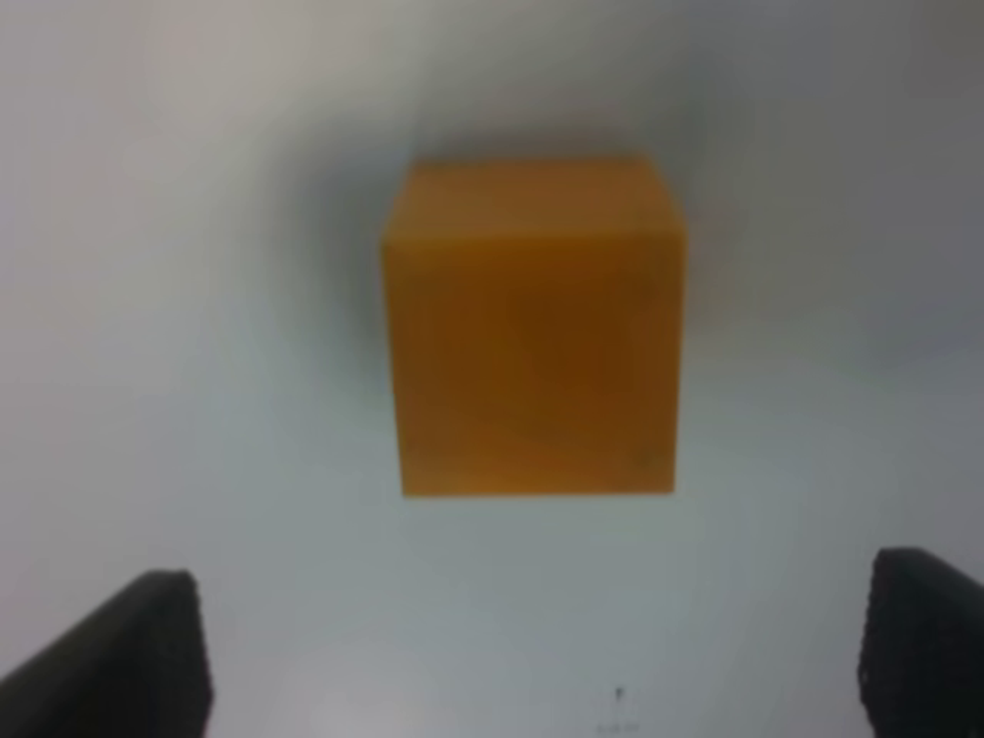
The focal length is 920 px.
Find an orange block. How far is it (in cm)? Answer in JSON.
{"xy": [531, 329], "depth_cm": 12.0}
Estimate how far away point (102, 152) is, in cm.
14.7
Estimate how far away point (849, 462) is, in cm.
16.4
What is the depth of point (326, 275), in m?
0.154
